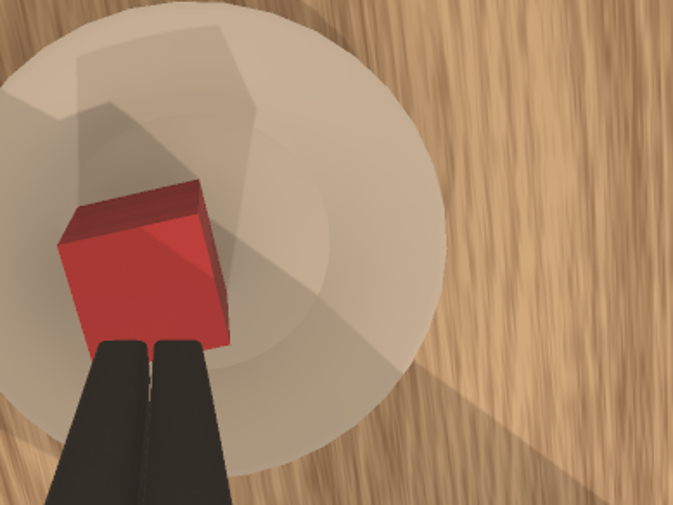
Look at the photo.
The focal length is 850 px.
**Depth to the plate at column 275, row 201, please.**
28.8 centimeters

**camera to the block at column 146, row 268 distance pls**
24.5 centimeters

**What's the camera's distance to point column 464, row 383?**
32.4 centimeters

**I'd like to know how much farther point column 433, row 405 is than point column 97, row 134 from where the camera is.**
5.7 centimeters

**What's the depth to point column 28, row 12?**
26.0 centimeters

